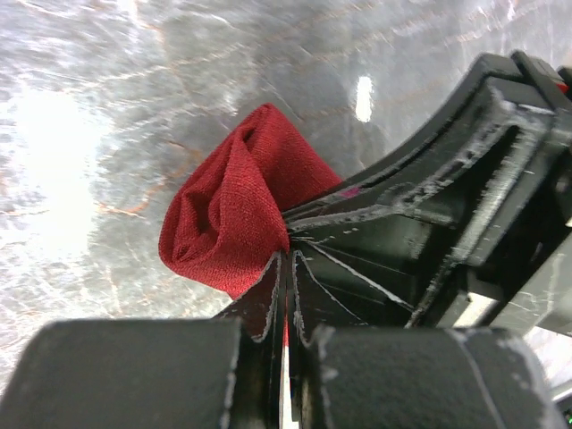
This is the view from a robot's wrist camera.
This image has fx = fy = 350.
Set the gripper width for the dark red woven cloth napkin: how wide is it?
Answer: 5.1 cm
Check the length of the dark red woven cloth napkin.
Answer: 7.7 cm
